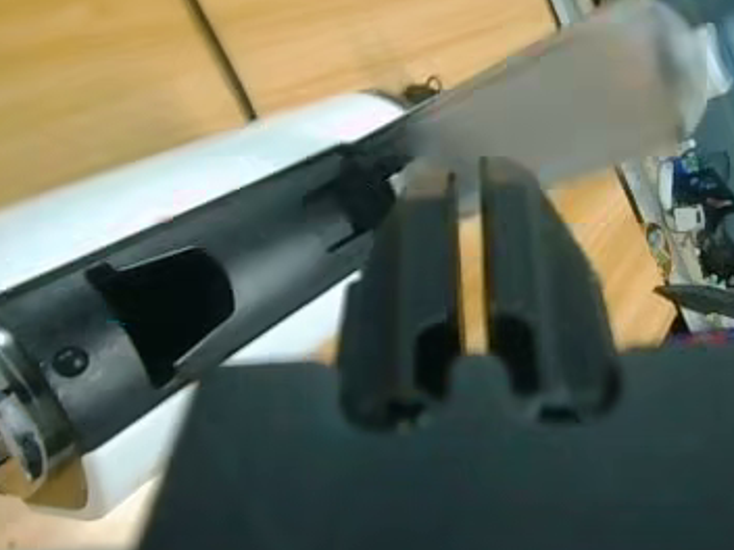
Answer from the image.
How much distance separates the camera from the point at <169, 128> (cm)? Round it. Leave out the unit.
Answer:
46
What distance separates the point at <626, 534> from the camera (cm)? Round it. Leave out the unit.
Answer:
4
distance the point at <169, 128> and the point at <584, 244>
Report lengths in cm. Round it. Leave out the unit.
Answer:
58
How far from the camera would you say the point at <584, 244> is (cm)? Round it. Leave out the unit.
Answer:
83
